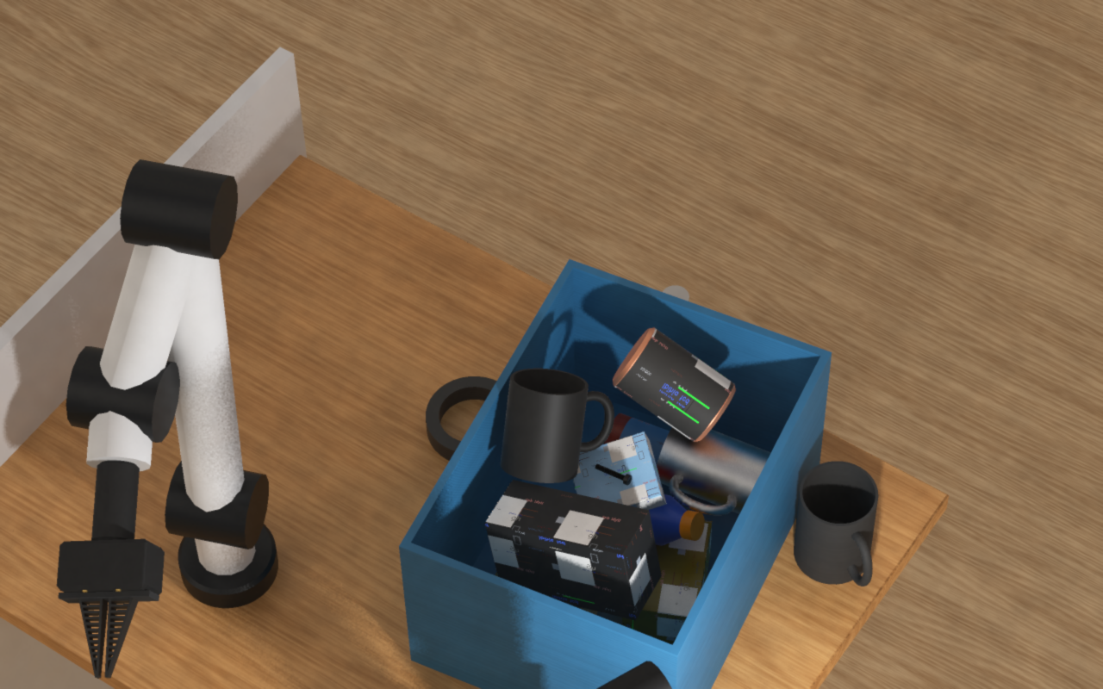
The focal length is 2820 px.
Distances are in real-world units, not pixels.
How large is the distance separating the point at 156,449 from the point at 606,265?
1.43 m

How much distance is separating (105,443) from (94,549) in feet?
0.33

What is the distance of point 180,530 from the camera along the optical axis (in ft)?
9.56

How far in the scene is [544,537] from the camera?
282.7 cm

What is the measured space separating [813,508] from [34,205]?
6.273 feet

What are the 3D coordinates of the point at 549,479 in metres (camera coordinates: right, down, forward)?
(-0.002, 0.137, 2.874)

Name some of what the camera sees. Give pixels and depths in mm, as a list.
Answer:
- bolt (624,478): 2899 mm

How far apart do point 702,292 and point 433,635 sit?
1.59m

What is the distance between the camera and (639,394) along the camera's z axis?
290.9cm

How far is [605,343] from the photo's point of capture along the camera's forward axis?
3.08m

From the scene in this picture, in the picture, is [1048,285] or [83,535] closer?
[83,535]

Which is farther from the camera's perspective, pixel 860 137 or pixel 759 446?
pixel 860 137

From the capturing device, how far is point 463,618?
9.320 feet

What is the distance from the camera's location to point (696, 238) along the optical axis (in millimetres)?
4467

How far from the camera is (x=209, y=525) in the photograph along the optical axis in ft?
9.51

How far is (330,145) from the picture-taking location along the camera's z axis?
4596 millimetres

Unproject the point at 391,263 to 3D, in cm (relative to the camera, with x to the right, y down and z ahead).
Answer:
(-18.6, -9.5, 328.4)

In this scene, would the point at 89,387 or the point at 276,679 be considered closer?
the point at 89,387
